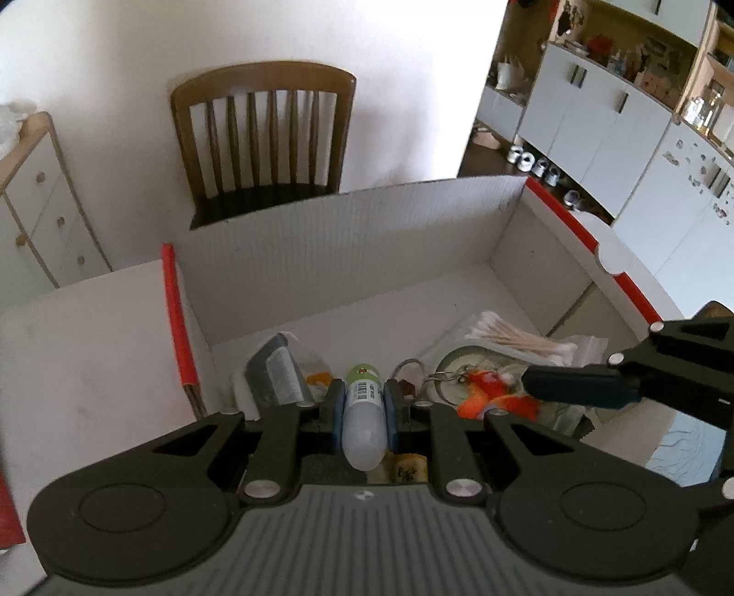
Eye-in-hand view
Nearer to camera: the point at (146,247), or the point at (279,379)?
The point at (279,379)
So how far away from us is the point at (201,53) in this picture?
Approximately 580mm
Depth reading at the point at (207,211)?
Approximately 826mm
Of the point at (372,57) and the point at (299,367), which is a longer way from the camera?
The point at (372,57)
